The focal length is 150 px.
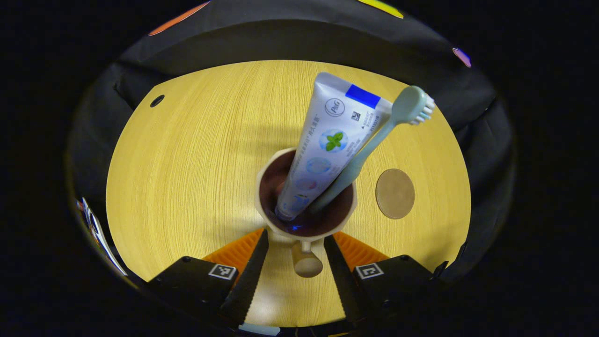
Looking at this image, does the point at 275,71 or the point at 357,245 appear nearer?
the point at 357,245

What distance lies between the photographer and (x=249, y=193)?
0.713ft

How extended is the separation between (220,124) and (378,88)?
427 millimetres

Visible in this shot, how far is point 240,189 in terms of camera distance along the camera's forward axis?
8.56 inches

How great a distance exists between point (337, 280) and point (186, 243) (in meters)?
0.244

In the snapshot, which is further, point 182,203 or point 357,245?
point 182,203

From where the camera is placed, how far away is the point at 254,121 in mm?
258

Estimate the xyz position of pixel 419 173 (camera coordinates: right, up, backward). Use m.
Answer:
(0.271, -0.002, -0.254)

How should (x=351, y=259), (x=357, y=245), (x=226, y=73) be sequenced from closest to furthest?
(x=351, y=259) → (x=357, y=245) → (x=226, y=73)

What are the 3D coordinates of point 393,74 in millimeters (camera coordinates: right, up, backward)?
(307, 360, -306)

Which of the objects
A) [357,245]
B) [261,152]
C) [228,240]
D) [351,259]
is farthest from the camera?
[261,152]

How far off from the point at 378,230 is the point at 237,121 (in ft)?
1.116

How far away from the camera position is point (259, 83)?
29.7 cm

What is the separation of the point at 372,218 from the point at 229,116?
0.342m

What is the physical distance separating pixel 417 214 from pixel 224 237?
0.363m

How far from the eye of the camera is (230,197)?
0.695ft

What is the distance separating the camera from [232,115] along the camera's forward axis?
0.851 feet

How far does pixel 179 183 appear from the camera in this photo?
8.14 inches

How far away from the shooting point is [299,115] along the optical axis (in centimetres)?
27.0

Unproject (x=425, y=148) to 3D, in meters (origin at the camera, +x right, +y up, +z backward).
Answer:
(0.332, 0.071, -0.280)

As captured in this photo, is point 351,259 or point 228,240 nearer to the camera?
point 351,259

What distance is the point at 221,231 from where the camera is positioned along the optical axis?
0.193 meters

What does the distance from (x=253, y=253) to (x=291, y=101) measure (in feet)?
0.992
